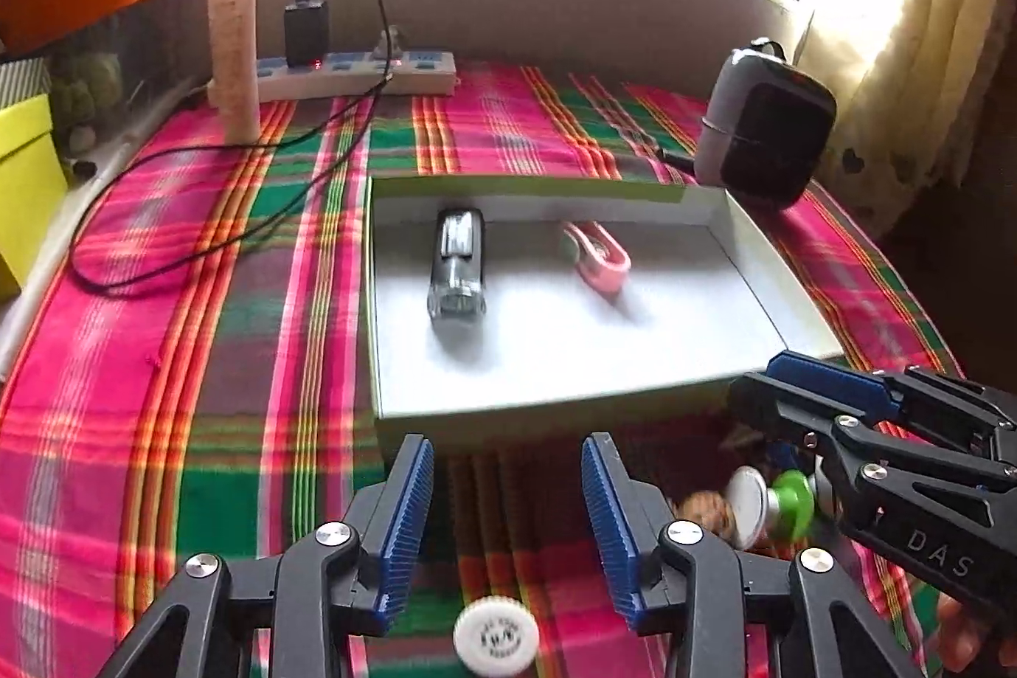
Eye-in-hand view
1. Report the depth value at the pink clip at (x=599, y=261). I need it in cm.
23 centimetres
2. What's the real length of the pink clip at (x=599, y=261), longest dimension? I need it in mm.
49 millimetres
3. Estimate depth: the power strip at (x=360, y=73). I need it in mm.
362 millimetres
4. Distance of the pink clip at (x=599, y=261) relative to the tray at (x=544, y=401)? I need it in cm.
11 centimetres
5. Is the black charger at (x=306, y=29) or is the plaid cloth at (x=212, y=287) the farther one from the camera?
The black charger
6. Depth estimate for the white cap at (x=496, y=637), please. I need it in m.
0.12 metres
